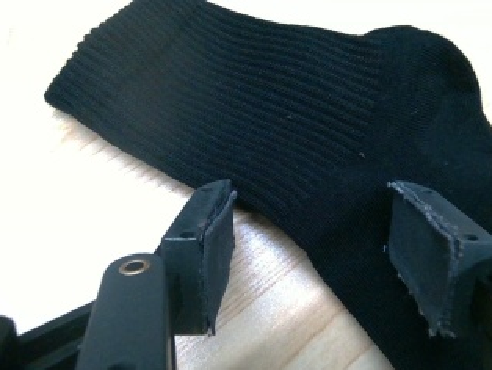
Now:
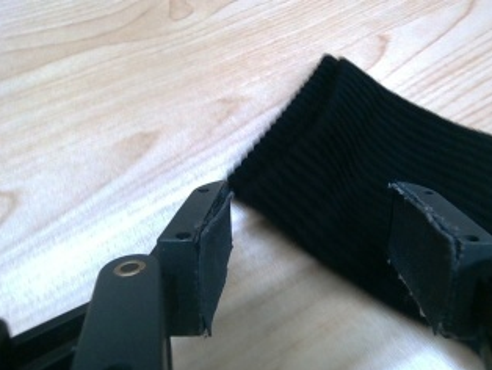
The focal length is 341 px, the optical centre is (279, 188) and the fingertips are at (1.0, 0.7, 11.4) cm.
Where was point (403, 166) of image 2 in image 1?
[235, 161]
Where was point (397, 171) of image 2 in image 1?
[208, 171]
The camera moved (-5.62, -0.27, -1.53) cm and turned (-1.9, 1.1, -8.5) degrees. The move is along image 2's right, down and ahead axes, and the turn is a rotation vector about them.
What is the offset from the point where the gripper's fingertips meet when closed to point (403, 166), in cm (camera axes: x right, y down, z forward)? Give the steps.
Same point in image 1: (235, 161)
Lens distortion: small
With the camera's turn undone = (235, 161) rotated by (1.9, -1.1, 8.5) degrees = (234, 143)
Disparity in x = 234 - 403 = -169 px
Pixels from centre = 234 - 279 = -45 px
Depth = (focal length * move right - pixels from centre * move ahead) / disparity = (341 * (-5.62) - (-45) * (-1.53)) / (-169) = (-1916.42 - 68.85) / (-169) = -1985.27 / (-169) = 11.7 cm
Right of the camera = (x - centre x) * depth / focal length = (403 - 279) * 11.7 / 341 = 4.3 cm
Down from the camera = (y - centre y) * depth / focal length = (166 - 188) * 11.7 / 341 = -0.8 cm
Offset = (right, down, depth) - fingertips = (4.3, -0.8, 11.7) - (1.0, 0.7, 11.4) = (3.3, -1.5, 0.3) cm
Between the fingers? maybe
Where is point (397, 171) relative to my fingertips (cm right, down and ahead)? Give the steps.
Same point in image 1: (208, 171)
Lens distortion: small
With the camera's turn undone = (208, 171) rotated by (1.9, -1.1, 8.5) degrees = (205, 149)
Disparity in x = 205 - 397 = -192 px
Pixels from centre = 205 - 279 = -74 px
Depth = (focal length * move right - pixels from centre * move ahead) / disparity = (341 * (-5.62) - (-74) * (-1.53)) / (-192) = (-1916.42 - 113.22) / (-192) = -2029.64 / (-192) = 10.6 cm
Right of the camera = (x - centre x) * depth / focal length = (397 - 279) * 10.6 / 341 = 3.7 cm
Down from the camera = (y - centre y) * depth / focal length = (171 - 188) * 10.6 / 341 = -0.5 cm
Offset = (right, down, depth) - fingertips = (3.7, -0.5, 10.6) - (1.0, 0.7, 11.4) = (2.7, -1.2, -0.8) cm
Between the fingers? maybe
